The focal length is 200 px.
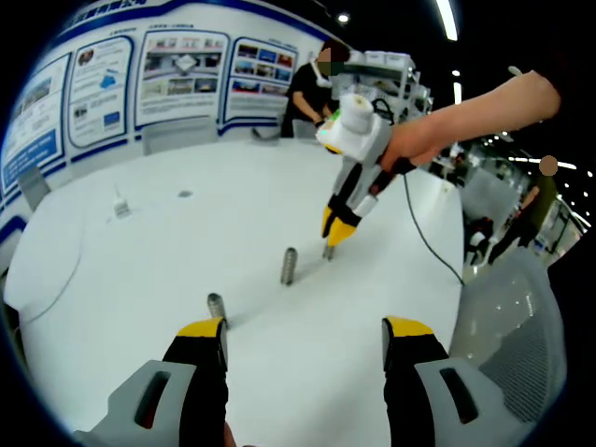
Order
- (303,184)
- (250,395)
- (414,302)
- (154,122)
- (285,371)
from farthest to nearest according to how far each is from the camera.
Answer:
1. (154,122)
2. (303,184)
3. (414,302)
4. (285,371)
5. (250,395)

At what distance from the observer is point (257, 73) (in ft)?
6.039

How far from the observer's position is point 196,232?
31.8 centimetres

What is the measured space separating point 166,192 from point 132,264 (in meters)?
0.259

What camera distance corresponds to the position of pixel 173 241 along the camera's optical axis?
0.286m

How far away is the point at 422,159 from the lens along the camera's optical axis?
0.727 ft

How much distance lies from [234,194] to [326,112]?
1261mm

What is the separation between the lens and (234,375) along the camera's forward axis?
14.4 cm

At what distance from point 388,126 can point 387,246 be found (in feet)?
0.793

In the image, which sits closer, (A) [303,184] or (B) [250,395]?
(B) [250,395]

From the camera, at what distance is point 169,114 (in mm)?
1447

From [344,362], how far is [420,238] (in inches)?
14.42

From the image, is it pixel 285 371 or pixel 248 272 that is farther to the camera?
pixel 248 272

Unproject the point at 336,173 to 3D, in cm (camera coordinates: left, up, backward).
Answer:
(-14.8, 19.2, -73.4)

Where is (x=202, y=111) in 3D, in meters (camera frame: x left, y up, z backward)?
(1.024, 1.196, -1.694)

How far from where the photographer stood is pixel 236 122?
6.787 feet

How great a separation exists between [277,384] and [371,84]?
13.372 ft

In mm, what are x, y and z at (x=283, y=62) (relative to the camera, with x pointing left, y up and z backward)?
(199, 2110, -1955)

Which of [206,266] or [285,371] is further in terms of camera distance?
[206,266]

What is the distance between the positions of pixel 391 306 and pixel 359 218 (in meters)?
0.136

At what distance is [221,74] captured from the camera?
1.573 meters

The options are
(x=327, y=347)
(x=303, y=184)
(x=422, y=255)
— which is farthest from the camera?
(x=303, y=184)

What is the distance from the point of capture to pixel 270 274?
0.269 m
